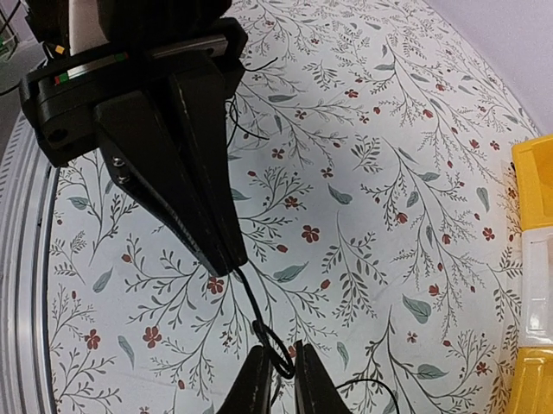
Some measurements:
Prompt: Given pixel (335, 101) and pixel (413, 231), return the one farther from the camera.
Response: Pixel (335, 101)

Prompt: In three-dimensional space, how far apart are pixel (413, 231) and pixel (448, 245)? In cm, please.
Response: 4.1 centimeters

Prompt: Depth reading at pixel (98, 205)? In cm, please.
Response: 27.4 centimeters

